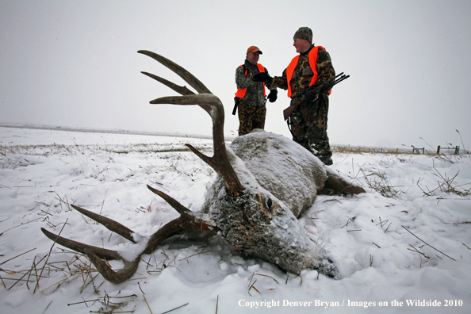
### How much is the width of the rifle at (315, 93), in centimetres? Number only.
14.1

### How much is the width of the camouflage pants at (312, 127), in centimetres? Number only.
46.5

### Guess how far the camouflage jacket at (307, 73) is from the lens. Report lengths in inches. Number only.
110.7

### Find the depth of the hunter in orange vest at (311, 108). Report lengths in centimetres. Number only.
283.3

